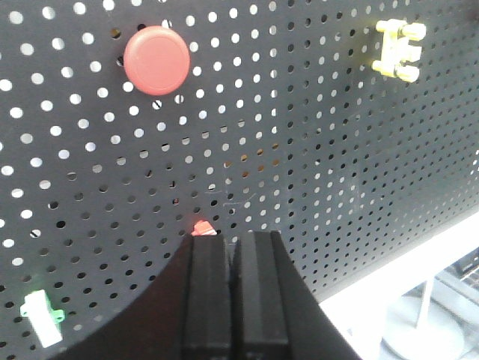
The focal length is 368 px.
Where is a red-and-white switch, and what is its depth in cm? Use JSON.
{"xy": [203, 227], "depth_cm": 30.0}
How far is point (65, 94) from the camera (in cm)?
21.7
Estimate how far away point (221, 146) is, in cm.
28.5
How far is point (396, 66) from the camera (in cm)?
30.3
